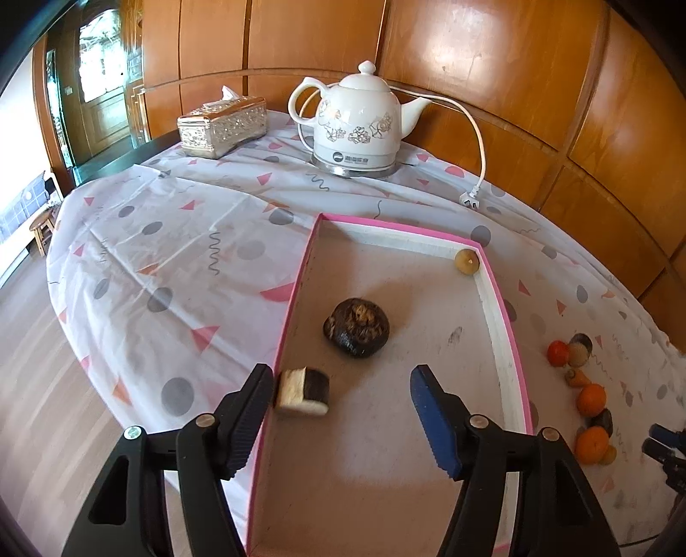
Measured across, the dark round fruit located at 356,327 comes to 0.05 m.
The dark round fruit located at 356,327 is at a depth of 0.19 m.
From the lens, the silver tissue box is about 0.38 m away.
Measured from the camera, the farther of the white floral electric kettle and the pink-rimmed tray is the white floral electric kettle.
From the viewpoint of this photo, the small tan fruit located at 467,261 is 0.26 m away.
